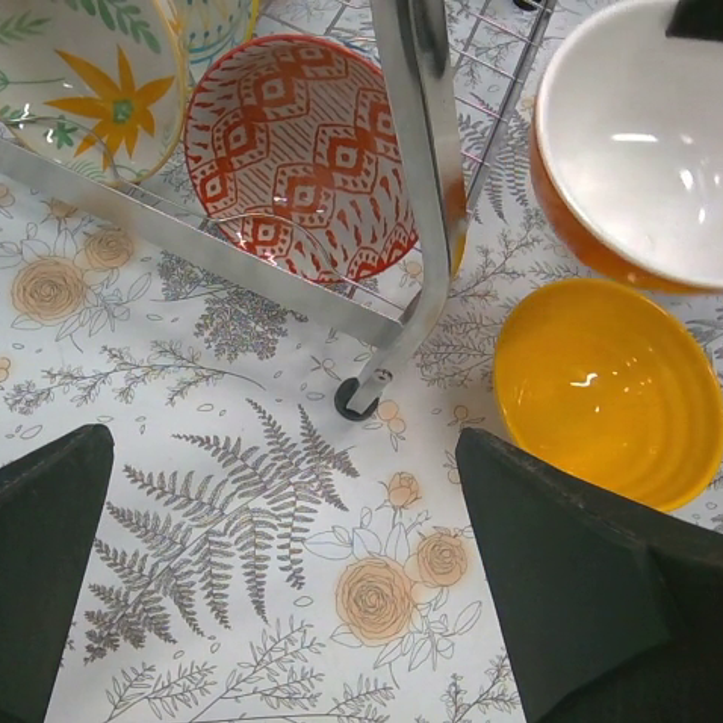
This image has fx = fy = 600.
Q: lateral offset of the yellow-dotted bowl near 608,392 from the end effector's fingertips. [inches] right: 7.2in
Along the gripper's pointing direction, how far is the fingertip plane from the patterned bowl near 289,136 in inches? 7.3in
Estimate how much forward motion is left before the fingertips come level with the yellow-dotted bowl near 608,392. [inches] 4.9in
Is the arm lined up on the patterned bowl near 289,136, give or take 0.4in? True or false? false
